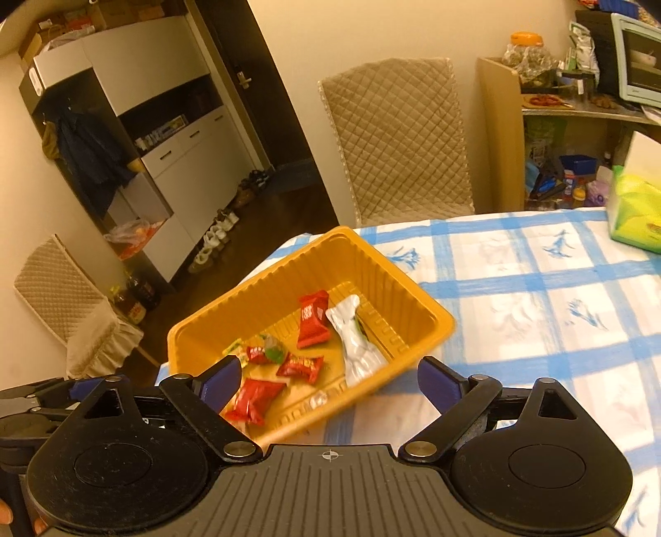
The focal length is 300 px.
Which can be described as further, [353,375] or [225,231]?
[225,231]

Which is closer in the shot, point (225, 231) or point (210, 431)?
point (210, 431)

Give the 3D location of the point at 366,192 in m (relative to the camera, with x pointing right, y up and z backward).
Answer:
(0.128, 0.330, -1.058)

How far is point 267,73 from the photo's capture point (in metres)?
2.322

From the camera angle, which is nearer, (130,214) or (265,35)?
(265,35)

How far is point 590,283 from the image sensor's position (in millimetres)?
277

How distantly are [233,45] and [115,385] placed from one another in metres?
3.221

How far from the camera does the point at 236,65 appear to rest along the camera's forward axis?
230.6cm

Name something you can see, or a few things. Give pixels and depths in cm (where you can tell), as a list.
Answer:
- silver pouch (357, 343): 31.4 cm
- blue-checked cloth (537, 298): 29.6 cm
- quilted chair (401, 141): 90.9 cm
- green tissue box (634, 211)

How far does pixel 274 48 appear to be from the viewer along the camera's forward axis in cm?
92.1

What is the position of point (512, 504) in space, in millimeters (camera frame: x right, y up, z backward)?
(32, -38, -36)

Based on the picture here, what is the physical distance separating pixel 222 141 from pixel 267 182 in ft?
2.028

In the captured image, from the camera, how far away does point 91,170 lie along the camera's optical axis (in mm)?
1449

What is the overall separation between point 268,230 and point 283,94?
138.7 centimetres

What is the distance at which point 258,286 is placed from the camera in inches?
14.86

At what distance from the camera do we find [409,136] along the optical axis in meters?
0.893

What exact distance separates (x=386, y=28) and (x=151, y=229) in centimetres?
189.6

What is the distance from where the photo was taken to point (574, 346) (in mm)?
240
